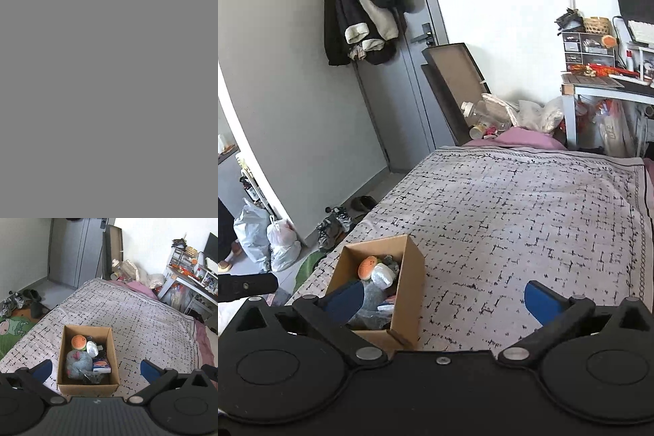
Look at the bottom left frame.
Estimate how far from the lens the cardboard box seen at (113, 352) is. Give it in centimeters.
38.1 centimeters
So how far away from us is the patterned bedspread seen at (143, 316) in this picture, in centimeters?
67.8 centimeters
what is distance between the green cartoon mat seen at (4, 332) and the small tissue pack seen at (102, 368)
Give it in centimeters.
101.2 centimeters
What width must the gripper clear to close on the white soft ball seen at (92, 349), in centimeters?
3.3 centimeters
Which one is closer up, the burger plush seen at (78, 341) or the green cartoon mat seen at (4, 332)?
The burger plush
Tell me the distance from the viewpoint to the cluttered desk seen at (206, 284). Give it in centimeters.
80.7 centimeters
